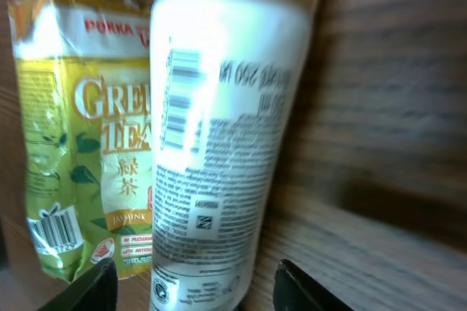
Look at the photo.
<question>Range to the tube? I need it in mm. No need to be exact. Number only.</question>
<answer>70</answer>
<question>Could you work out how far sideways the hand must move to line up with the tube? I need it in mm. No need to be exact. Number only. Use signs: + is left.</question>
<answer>-8</answer>
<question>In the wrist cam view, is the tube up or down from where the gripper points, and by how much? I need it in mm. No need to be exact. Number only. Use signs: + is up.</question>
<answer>+67</answer>
